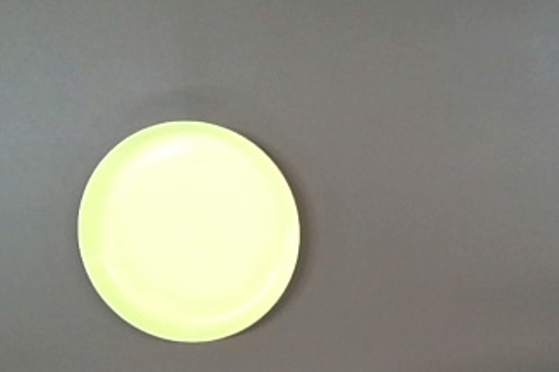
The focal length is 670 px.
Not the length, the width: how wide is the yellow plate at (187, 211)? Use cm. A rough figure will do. 18 cm
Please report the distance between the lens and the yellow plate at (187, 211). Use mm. 563 mm
